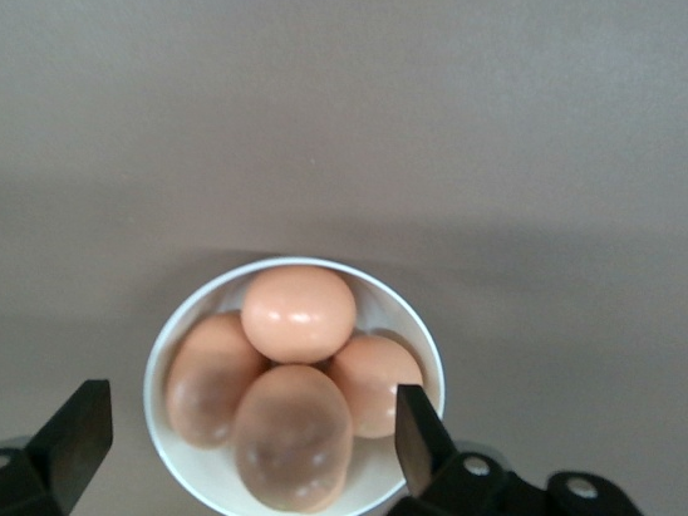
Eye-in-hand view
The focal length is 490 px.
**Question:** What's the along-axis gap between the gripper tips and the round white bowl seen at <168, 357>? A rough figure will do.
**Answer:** Around 0.03 m forward.

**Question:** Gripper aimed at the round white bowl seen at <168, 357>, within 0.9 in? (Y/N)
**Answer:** N

